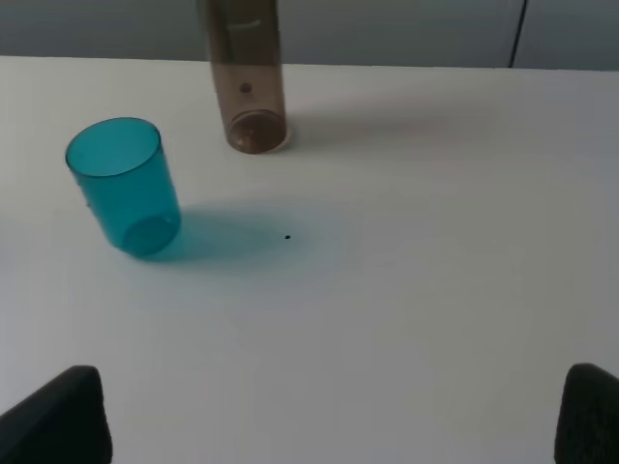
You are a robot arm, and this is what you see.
> How far from the camera would you say the teal cup at pixel column 127, row 187 is? Tell me briefly.
Estimated at 431 mm.
> What's the depth of the surface at column 474, row 97 in this frame? Tell me briefly.
625 mm or so.
> Where along the depth axis is the surface at column 240, row 298, counting from the camera? Tell me briefly.
About 455 mm.
> quick check: the surface at column 74, row 75 or the surface at column 319, row 223 closer to cam? Answer in a sentence.
The surface at column 319, row 223 is closest.
